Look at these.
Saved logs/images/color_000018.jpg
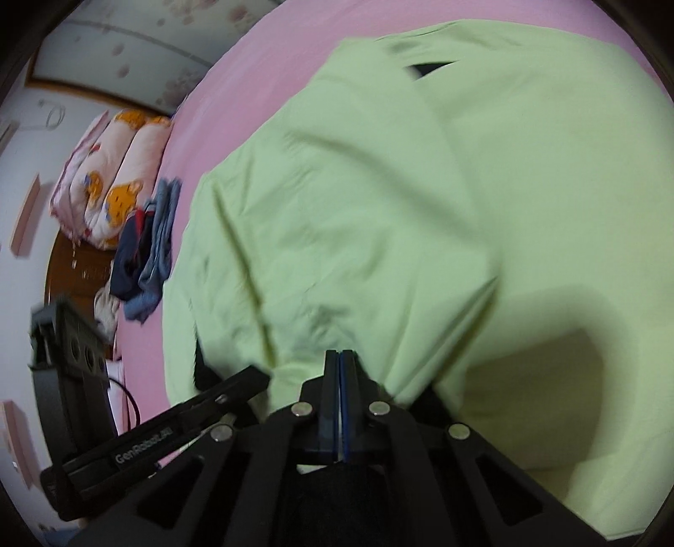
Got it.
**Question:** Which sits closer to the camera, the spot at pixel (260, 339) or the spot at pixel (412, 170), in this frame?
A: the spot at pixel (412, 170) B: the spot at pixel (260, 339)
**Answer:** A

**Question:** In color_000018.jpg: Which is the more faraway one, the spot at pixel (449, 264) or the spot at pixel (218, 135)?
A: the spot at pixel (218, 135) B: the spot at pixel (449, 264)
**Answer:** A

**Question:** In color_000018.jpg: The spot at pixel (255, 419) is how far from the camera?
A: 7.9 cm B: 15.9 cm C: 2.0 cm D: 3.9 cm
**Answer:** B

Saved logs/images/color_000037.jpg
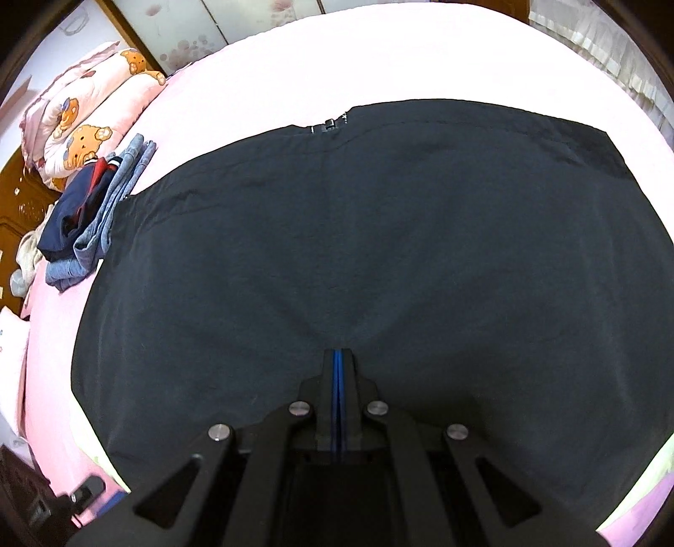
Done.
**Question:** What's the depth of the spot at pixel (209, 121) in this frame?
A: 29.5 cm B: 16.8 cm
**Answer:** A

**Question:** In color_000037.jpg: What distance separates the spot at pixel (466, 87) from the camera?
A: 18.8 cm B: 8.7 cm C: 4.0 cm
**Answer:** A

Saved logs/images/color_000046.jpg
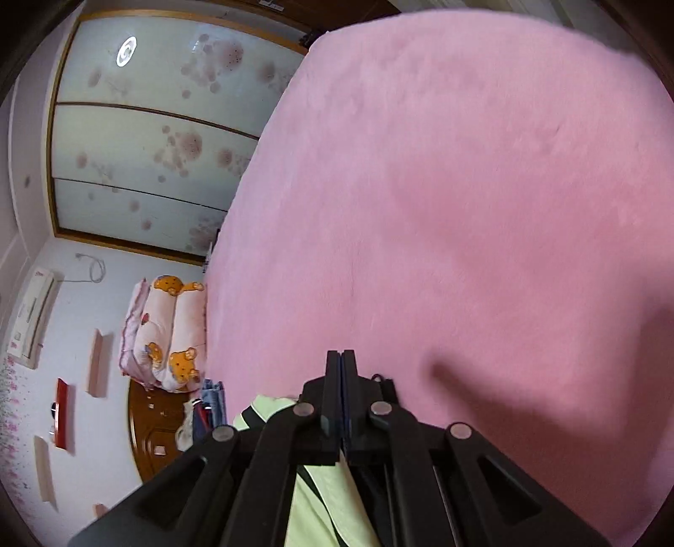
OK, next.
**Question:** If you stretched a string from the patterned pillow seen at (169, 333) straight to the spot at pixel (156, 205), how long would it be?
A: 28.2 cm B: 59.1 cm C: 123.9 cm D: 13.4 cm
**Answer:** C

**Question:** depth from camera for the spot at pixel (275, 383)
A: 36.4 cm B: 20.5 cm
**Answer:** A

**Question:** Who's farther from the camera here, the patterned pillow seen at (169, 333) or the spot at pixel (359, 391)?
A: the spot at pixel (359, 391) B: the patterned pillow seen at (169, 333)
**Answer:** B

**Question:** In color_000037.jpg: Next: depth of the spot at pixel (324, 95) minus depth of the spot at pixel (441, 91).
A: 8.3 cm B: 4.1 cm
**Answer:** B

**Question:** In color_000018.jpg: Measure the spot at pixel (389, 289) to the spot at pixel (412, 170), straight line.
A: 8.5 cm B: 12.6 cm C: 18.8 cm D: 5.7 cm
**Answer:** D

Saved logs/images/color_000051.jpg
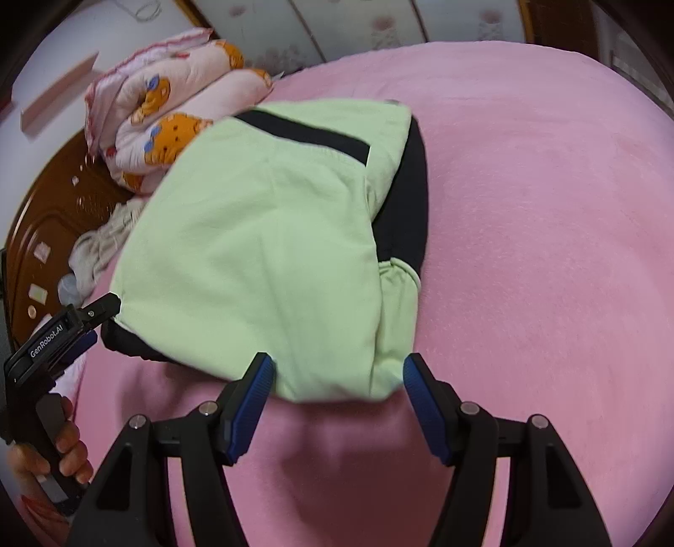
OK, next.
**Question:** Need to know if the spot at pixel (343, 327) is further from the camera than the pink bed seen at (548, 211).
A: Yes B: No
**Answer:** B

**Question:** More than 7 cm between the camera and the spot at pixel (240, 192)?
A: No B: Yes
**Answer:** B

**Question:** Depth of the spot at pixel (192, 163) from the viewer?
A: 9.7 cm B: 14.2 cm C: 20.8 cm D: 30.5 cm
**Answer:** C

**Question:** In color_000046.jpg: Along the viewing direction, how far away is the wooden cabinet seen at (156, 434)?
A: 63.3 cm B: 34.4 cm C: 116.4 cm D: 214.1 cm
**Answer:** C

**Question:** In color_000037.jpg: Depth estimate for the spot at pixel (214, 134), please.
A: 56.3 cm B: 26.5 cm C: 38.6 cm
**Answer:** B

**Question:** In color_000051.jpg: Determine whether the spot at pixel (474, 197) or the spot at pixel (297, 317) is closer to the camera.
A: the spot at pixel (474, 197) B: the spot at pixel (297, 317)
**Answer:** B

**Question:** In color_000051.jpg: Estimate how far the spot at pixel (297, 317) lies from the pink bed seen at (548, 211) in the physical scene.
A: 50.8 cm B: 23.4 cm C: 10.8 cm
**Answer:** B

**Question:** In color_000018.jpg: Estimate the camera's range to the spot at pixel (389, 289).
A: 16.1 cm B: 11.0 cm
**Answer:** B

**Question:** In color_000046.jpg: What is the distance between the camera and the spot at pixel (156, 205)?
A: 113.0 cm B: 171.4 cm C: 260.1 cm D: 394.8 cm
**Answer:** B

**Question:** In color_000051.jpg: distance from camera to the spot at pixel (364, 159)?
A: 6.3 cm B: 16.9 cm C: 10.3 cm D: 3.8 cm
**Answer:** B

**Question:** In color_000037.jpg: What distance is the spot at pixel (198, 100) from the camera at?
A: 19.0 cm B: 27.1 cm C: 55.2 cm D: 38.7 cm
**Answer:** D

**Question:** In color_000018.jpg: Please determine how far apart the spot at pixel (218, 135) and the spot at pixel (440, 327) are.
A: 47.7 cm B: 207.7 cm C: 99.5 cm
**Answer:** A

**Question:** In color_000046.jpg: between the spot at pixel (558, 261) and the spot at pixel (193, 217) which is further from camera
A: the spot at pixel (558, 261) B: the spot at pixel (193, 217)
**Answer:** B

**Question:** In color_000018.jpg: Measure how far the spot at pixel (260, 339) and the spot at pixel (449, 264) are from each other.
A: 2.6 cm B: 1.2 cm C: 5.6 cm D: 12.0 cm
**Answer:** D

